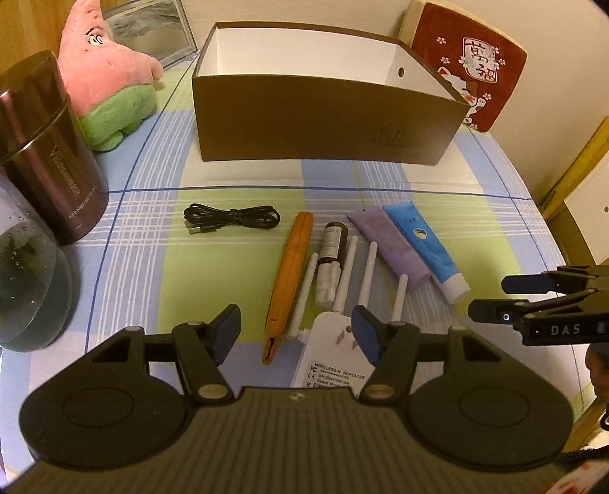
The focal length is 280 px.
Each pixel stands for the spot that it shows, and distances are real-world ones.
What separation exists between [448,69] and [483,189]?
0.243 m

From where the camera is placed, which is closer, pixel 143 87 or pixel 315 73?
pixel 143 87

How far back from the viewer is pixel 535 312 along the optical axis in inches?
5.20

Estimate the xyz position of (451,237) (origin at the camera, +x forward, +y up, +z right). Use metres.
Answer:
(0.318, 0.005, 0.194)

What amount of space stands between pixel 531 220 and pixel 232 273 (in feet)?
1.584

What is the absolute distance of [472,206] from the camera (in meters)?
0.356

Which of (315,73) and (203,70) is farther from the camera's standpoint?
(315,73)

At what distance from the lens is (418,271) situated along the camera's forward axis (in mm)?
252

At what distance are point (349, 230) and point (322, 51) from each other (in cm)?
35.9

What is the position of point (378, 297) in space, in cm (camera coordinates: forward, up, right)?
(26.4, -5.4, 8.0)

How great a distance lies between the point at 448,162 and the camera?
1.325 feet

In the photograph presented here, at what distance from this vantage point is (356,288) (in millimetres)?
266

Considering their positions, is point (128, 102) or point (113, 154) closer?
point (128, 102)

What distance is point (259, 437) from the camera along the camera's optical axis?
46mm

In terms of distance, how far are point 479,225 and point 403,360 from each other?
1.150 feet

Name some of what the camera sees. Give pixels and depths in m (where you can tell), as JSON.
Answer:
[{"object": "open brown box", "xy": [324, 125], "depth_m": 0.309}, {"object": "dark brown canister", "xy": [50, 151]}, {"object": "small brown bottle", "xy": [333, 243], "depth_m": 0.264}, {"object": "glass vessel", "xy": [30, 288]}, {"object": "purple tube", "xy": [392, 247], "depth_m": 0.272}, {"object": "black cable", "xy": [232, 220]}]

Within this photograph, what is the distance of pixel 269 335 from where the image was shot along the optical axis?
0.647 ft

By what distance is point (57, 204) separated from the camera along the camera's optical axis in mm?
205
